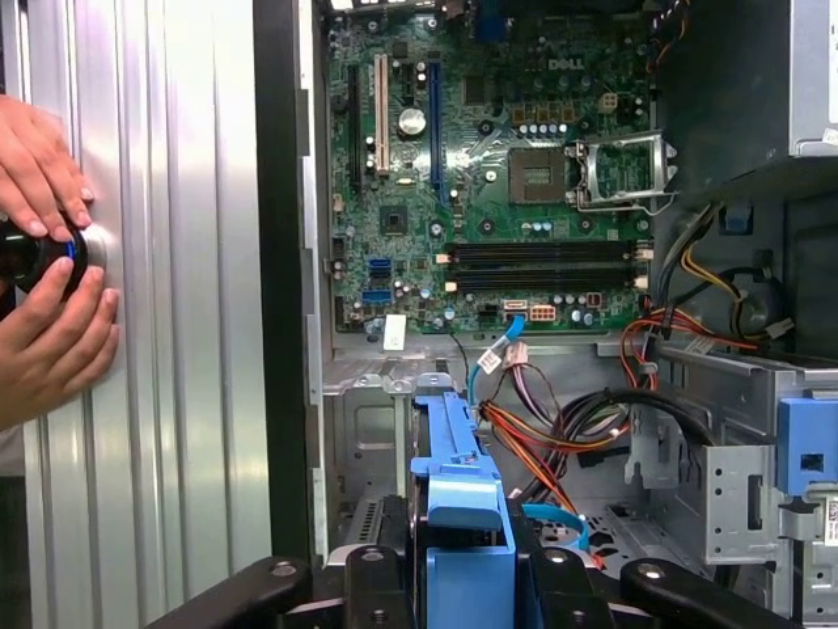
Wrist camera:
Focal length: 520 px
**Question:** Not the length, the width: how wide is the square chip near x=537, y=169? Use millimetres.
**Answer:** approx. 40 millimetres

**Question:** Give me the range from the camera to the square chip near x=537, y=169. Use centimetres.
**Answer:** approx. 39.0 centimetres

